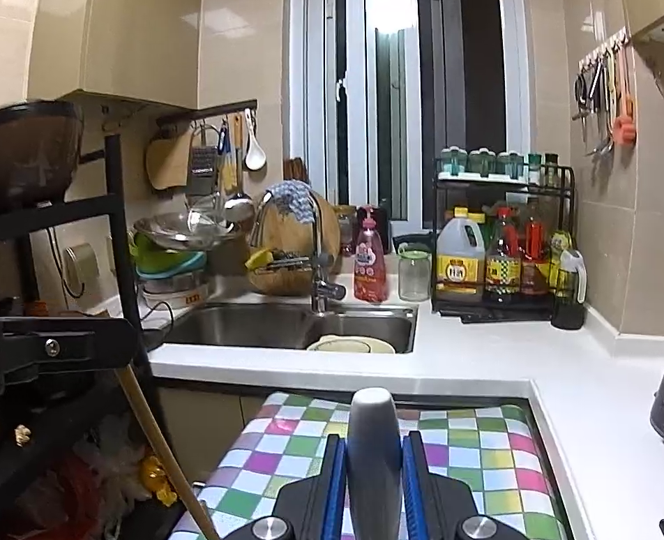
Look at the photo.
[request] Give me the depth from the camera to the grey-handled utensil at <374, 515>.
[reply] 11.3 centimeters
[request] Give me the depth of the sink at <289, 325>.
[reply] 120.6 centimeters
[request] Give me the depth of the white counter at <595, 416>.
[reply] 56.5 centimeters
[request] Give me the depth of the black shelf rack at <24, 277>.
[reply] 88.4 centimeters
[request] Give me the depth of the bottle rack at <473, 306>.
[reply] 108.9 centimeters
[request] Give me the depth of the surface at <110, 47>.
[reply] 89.1 centimeters
